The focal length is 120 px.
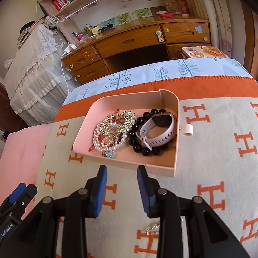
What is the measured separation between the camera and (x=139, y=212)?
14.9cm

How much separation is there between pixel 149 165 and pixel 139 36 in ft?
2.752

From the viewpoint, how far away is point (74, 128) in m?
0.305

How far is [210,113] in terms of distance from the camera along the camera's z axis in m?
0.192

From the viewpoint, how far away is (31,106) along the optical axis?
121.6cm

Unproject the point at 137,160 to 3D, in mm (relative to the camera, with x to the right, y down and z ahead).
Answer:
(15, 51, 195)

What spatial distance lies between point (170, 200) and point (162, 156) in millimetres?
124

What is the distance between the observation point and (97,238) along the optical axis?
0.139m

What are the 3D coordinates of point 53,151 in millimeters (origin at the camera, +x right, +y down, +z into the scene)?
(-217, 61, 294)

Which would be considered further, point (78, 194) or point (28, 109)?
point (28, 109)

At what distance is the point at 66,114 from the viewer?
35.9cm

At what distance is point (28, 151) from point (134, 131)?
805 mm

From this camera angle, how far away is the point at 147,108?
247 mm

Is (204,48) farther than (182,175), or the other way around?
(204,48)

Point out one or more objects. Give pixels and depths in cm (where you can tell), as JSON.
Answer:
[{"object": "black bead bracelet", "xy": [141, 143]}, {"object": "white-strapped watch", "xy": [159, 129], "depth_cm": 21.1}, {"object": "rings", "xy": [152, 228]}]

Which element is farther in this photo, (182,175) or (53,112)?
(53,112)

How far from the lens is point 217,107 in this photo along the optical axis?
19.2 centimetres

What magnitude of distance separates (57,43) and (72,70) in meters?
0.380
